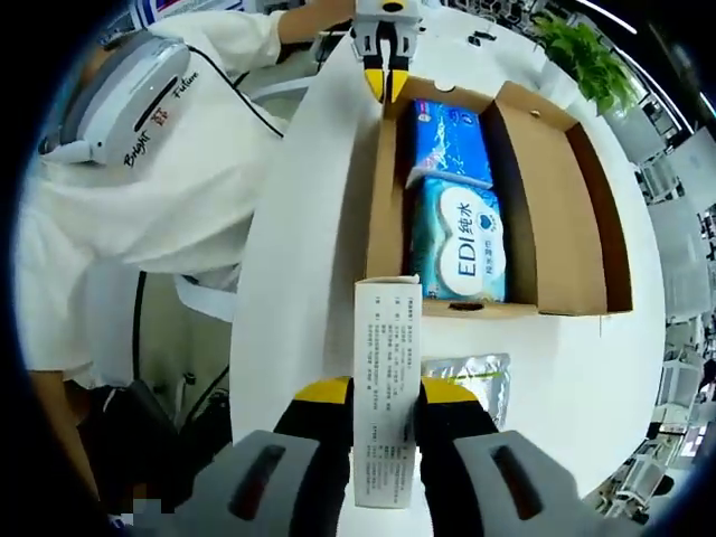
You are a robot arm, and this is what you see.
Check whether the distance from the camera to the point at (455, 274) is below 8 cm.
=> no
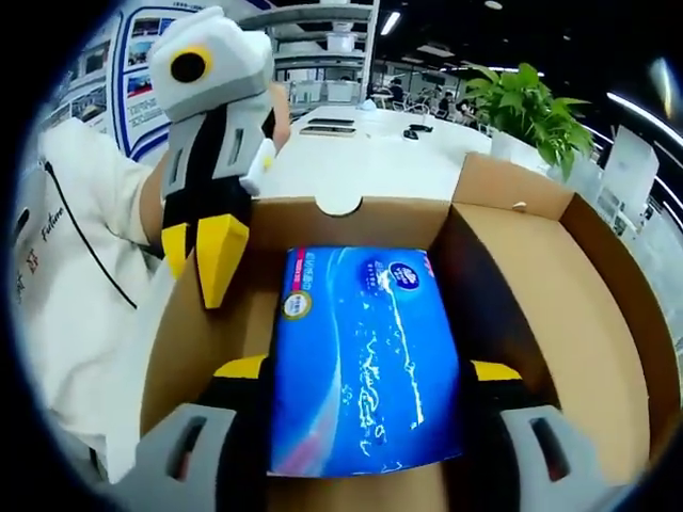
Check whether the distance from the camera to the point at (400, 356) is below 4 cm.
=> no
